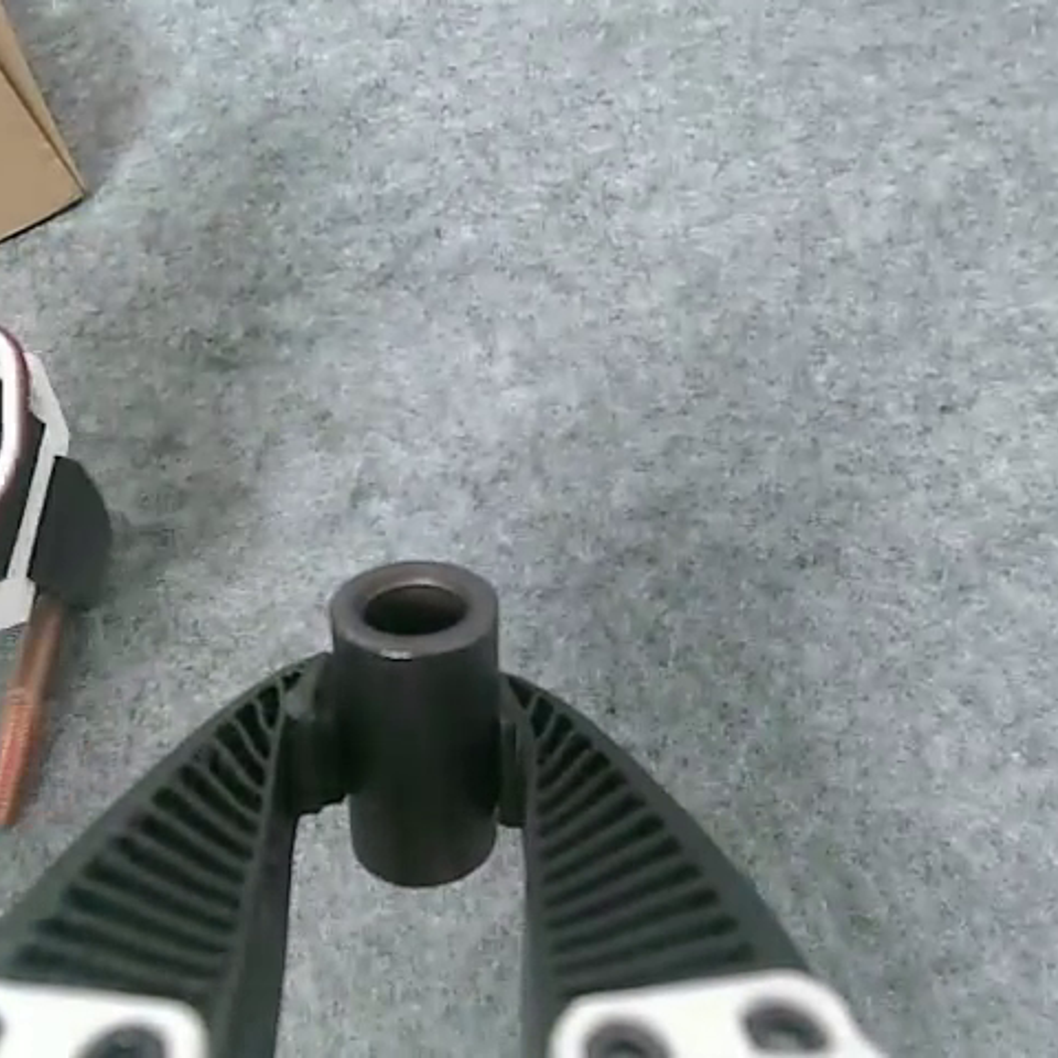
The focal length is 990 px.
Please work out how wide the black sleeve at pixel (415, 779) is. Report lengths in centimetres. approx. 1.9 cm
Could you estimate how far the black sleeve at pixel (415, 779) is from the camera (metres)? approx. 0.112 m
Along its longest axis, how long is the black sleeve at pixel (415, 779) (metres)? approx. 0.041 m
